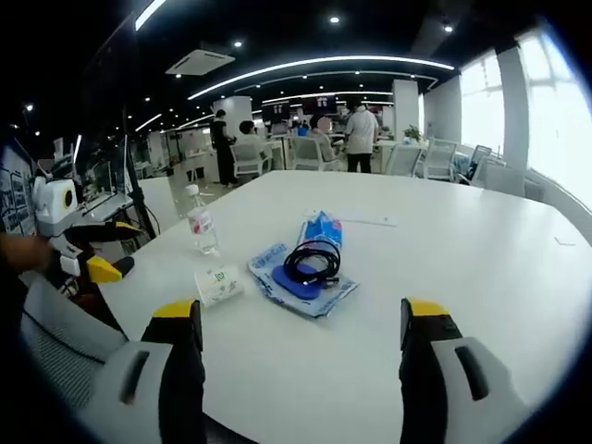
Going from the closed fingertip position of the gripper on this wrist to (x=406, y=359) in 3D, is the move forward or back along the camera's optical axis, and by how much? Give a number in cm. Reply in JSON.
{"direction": "back", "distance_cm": 6.5}

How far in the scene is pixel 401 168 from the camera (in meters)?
1.474

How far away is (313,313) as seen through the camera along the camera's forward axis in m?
0.283

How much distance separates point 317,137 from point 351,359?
229.6cm

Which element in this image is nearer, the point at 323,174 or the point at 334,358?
the point at 334,358

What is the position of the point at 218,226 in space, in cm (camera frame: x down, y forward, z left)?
(2.6, 60.4, 26.5)

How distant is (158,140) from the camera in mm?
4832

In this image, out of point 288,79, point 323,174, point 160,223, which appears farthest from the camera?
point 288,79

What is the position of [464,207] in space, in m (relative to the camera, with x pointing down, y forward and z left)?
(-0.042, 0.580, -0.669)

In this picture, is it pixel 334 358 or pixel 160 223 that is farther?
pixel 160 223

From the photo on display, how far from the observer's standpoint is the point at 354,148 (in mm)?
2542

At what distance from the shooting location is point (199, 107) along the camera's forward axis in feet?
17.637

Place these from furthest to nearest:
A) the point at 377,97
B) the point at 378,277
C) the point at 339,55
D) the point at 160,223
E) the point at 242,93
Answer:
the point at 242,93 → the point at 377,97 → the point at 339,55 → the point at 160,223 → the point at 378,277

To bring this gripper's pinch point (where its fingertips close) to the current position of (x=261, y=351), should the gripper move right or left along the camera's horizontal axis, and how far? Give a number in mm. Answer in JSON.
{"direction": "left", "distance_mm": 67}

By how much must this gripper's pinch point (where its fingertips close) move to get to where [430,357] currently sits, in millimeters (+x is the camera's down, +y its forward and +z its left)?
(1, -78, -41)

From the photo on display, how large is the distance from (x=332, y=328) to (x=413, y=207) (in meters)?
0.546

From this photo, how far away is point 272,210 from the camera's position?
0.685 m

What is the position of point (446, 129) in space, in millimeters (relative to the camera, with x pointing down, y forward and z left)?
(-2290, 3570, -3767)

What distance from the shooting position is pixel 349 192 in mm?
789

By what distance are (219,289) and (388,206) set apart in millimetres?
587

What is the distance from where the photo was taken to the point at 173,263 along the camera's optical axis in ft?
1.404

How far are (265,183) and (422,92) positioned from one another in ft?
20.714

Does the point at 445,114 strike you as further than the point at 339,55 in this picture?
Yes

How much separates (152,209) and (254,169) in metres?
1.686

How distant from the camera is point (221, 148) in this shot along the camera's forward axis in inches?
132.69

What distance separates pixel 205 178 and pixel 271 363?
17.173 ft

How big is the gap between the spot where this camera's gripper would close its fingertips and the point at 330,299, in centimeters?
19.8
